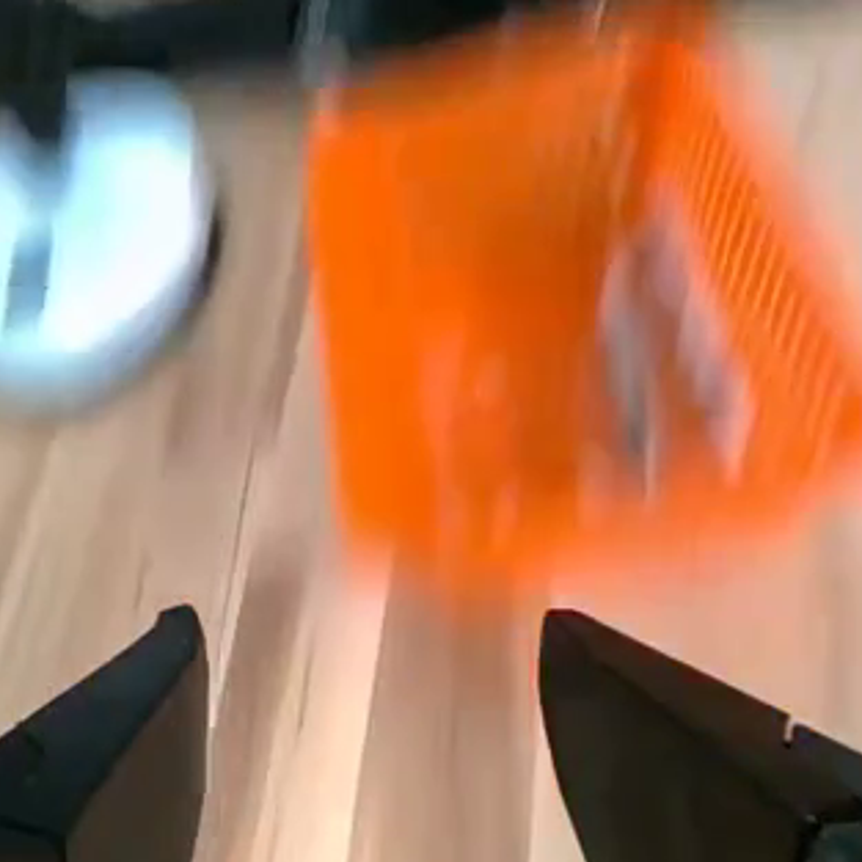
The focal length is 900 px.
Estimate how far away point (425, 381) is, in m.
0.27
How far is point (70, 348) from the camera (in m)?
0.32
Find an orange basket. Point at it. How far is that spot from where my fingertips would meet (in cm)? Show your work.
Where the fingertips would meet: pixel (390, 646), depth ≈ 10.9 cm
Orange basket: pixel (557, 232), depth ≈ 28.7 cm
Forward = object depth - fingertip depth = 28.7 - 10.9 = 17.8 cm
Right of the fingertips ≈ 7.1 cm
Down from the fingertips ≈ -10.3 cm
Straight-line distance = √(forward² + right² + down²) = √(17.8² + 7.1² + (-10.3)²) = 21.8 cm
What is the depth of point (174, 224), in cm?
31.4
